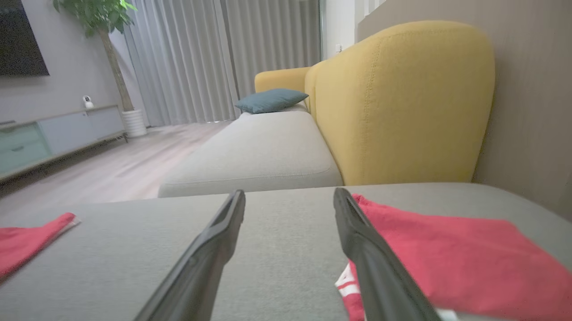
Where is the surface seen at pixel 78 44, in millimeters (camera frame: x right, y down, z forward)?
(-2468, -1594, 2479)

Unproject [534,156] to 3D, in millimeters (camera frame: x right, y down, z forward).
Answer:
(486, -43, 408)

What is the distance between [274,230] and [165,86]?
4077 mm

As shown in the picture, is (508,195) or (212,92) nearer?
(508,195)

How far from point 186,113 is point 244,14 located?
175.7cm

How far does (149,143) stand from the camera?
265.3 centimetres

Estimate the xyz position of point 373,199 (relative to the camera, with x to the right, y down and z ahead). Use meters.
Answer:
(0.153, 0.036, 0.384)

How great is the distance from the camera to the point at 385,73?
456 mm

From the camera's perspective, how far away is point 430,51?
1.418 feet

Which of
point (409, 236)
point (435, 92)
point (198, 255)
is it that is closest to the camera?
point (198, 255)

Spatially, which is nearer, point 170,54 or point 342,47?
point 342,47

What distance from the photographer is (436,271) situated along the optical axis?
7.62 inches

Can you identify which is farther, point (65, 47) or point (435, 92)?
point (65, 47)

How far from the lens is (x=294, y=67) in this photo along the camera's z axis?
3412 millimetres

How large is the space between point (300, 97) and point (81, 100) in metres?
2.680

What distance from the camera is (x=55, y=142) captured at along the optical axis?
1.913m

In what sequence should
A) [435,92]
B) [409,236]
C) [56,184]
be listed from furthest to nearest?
[56,184], [435,92], [409,236]

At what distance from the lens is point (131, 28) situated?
10.452 ft

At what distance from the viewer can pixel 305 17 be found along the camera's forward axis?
3.139 metres

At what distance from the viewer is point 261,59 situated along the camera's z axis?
3374 mm

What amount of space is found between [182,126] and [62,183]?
206.8 centimetres

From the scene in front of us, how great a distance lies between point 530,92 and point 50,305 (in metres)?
0.824

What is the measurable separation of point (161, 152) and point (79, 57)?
170.2 centimetres
